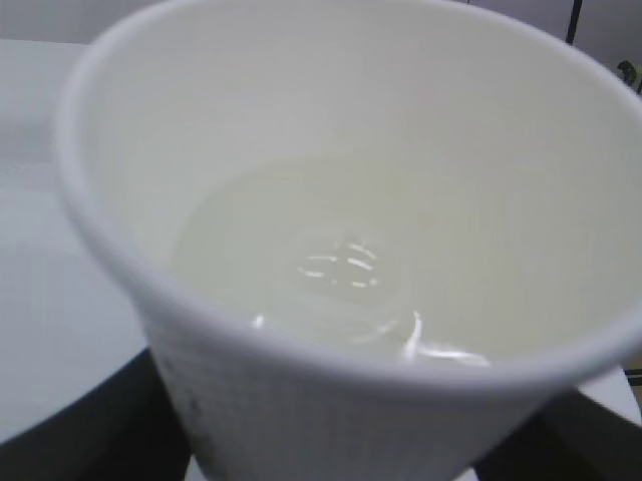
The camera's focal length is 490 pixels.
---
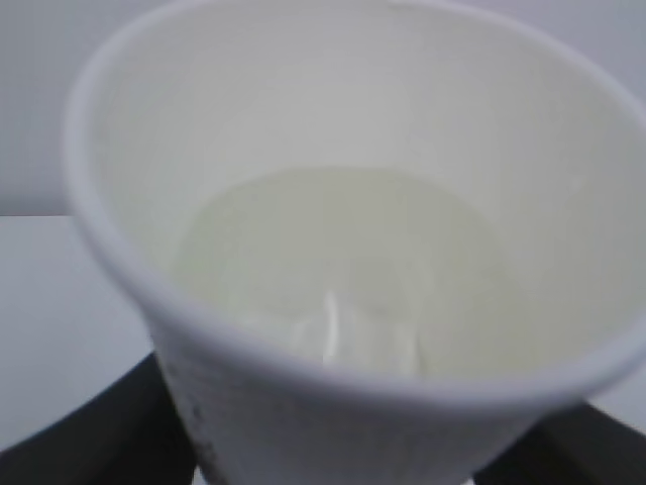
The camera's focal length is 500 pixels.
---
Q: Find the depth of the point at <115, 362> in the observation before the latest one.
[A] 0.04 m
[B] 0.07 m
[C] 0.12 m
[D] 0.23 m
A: D
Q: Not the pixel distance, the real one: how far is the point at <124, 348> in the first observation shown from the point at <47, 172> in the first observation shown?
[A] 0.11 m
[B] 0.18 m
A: B
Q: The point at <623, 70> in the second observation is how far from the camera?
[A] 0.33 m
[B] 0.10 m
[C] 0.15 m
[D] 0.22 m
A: A
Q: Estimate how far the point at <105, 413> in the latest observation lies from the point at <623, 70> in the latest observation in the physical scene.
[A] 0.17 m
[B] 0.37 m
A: B
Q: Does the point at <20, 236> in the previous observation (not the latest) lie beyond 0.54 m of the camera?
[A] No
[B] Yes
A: A
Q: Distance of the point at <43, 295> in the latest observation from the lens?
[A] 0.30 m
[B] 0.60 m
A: A
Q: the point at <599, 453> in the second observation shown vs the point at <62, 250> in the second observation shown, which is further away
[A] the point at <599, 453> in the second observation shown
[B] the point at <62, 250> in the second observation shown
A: B
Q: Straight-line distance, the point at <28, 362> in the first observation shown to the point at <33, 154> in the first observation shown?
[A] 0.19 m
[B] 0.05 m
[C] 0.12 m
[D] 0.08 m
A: A
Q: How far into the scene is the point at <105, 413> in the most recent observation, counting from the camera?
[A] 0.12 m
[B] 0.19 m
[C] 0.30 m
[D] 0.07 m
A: D
